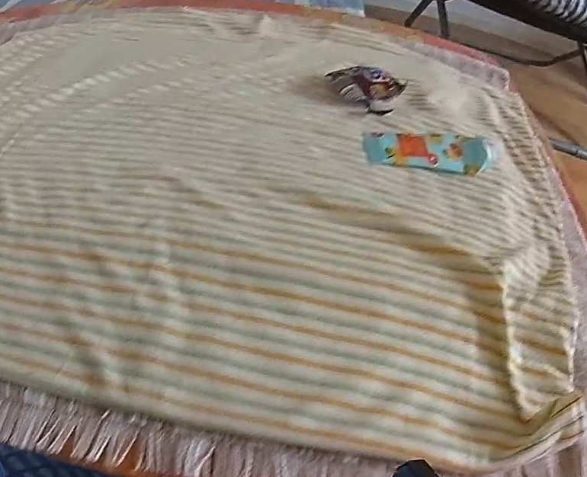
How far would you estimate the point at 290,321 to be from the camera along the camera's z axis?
9.45 inches

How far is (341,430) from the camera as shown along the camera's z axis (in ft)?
0.66

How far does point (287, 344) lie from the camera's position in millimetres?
230

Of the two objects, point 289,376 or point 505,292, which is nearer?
point 289,376

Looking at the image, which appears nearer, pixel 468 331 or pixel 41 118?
pixel 468 331

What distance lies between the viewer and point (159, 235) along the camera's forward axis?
26.5 cm

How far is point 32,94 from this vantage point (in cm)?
37.6

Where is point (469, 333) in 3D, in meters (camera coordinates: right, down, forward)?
(0.102, 0.049, 0.252)

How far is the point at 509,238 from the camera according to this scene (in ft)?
1.03

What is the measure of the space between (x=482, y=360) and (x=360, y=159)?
0.563 feet

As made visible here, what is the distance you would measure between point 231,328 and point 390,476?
0.11 metres

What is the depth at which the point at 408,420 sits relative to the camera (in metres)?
0.21

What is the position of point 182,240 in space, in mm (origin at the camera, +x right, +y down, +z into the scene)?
(-63, 1, 264)

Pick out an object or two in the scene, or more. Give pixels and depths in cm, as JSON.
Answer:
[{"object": "flat teal-and-orange wrapper", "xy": [427, 152], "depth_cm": 35.6}, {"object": "crumpled dark wrapper", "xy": [366, 85], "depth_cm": 38.4}, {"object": "striped blanket", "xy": [190, 249], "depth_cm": 26.1}]

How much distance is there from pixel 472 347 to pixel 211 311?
14.6 centimetres

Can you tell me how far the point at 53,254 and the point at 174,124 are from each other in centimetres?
14.8

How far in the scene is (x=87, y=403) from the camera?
7.67 inches

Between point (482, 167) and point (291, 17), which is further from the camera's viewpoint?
point (291, 17)
